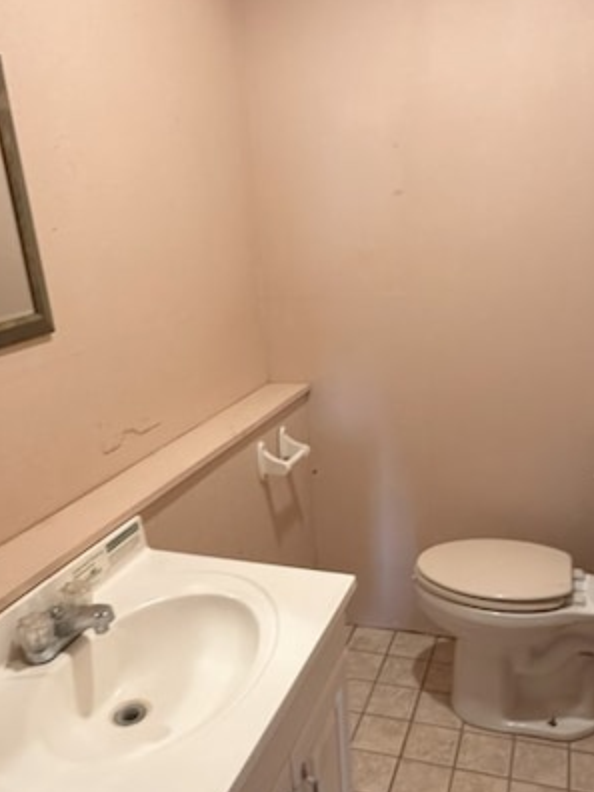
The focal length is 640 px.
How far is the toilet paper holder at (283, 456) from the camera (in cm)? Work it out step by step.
Opposite edges: (296, 438), (259, 476)
True size ≈ 16.3 cm
Size in the image = √((296 - 259)² + (476 - 438)²) = 53 px
Depth = focal length × true size / size in the image = 640 × 16.3 / 53 = 196.8 cm
